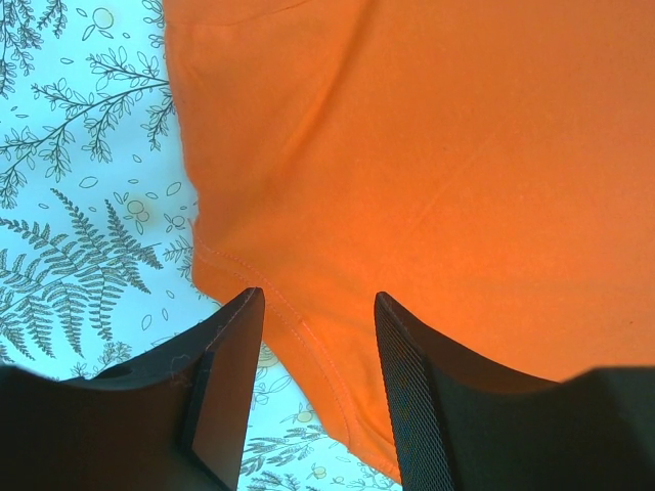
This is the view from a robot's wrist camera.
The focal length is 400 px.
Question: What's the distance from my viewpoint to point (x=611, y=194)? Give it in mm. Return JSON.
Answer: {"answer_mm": 253}

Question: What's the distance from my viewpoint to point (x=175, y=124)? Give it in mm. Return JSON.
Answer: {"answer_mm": 211}

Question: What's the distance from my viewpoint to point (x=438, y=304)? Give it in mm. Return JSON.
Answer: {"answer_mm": 271}

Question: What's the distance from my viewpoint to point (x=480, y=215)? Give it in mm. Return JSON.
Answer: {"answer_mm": 249}

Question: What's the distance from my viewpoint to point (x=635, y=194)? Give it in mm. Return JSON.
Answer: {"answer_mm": 255}

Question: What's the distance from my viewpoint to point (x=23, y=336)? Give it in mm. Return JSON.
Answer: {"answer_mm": 250}

